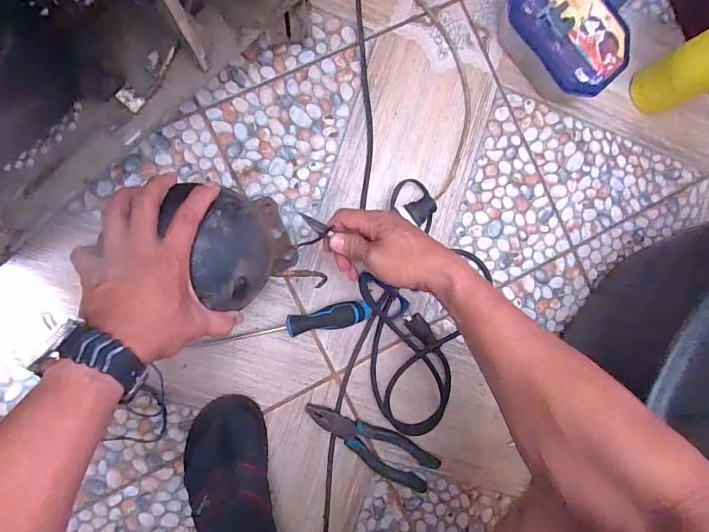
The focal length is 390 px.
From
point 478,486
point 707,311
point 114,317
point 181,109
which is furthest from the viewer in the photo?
point 478,486

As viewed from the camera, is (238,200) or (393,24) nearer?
(238,200)

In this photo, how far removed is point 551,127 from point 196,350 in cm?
60.5

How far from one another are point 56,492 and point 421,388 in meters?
0.421

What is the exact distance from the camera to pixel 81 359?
260 mm

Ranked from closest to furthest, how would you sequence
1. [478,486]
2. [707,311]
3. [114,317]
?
1. [114,317]
2. [707,311]
3. [478,486]

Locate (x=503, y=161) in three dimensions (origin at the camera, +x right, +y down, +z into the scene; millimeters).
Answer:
(220, -154, 578)

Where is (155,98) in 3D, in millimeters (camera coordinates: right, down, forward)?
(-212, -179, 416)

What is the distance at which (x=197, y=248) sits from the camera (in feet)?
1.152

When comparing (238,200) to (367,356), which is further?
(367,356)

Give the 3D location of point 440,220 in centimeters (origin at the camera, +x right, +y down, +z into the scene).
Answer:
(12.4, -6.6, 56.4)

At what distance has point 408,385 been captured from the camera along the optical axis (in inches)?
21.64

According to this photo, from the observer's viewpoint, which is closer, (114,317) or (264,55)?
(114,317)

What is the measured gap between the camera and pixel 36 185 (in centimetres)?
39.9

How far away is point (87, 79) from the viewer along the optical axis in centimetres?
39.2

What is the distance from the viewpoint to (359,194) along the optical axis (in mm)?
549

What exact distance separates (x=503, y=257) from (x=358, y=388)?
0.286 m

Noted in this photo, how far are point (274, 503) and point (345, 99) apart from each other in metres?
0.568

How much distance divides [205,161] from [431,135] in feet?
1.040

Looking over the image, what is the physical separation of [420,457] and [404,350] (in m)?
0.156

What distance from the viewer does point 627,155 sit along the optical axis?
0.605m

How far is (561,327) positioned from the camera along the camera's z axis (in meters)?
0.588

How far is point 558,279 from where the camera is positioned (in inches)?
23.25
